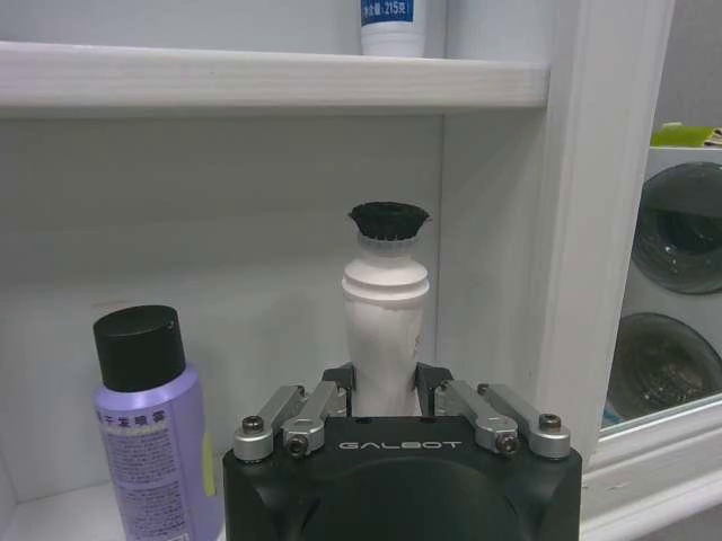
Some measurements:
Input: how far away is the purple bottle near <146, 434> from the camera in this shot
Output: 18.8 cm
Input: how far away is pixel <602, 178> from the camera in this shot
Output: 18.6 cm
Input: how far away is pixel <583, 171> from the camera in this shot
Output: 18.2 cm
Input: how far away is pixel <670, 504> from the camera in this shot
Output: 27.4 cm
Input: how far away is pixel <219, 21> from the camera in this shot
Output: 21.0 cm
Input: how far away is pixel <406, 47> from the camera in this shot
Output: 21.8 cm
